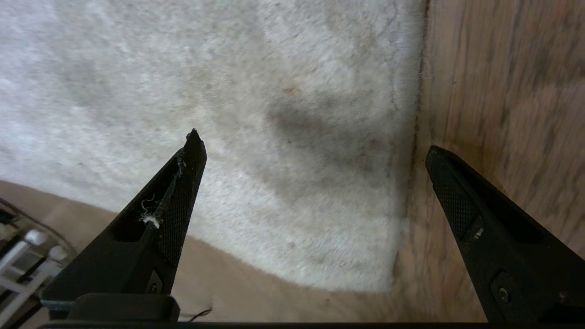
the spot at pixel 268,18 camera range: 13.0 centimeters
